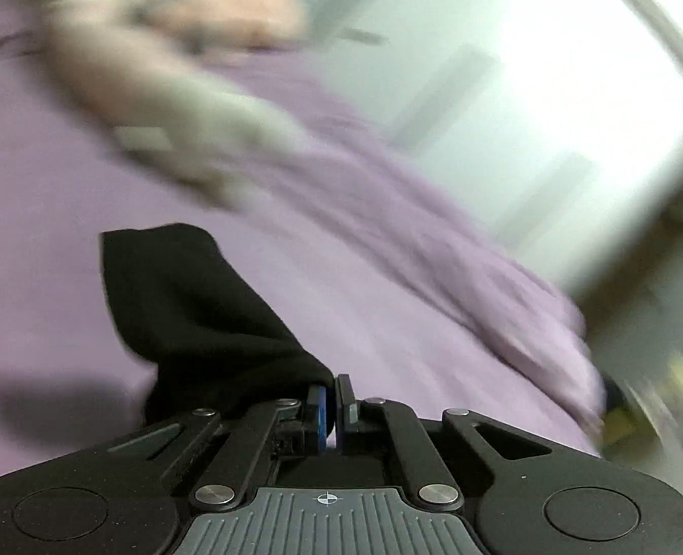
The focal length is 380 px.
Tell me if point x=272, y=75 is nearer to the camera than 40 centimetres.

no

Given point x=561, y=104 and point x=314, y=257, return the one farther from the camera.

Point x=561, y=104 is farther.

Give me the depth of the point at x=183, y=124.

I'd estimate 38 centimetres.

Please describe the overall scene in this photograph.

A black gripper at the bottom of the view holds a piece of black fabric above a surface covered in light purple cloth. A blurred, pale, soft-looking item lies on the cloth at the upper left. The background is tilted and out of focus, with a bright white area at the upper right.

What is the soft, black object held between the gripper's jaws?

A piece of black fabric

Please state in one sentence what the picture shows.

The picture shows a robotic or hand-held gripper grasping a piece of black fabric over a surface covered in purple cloth.

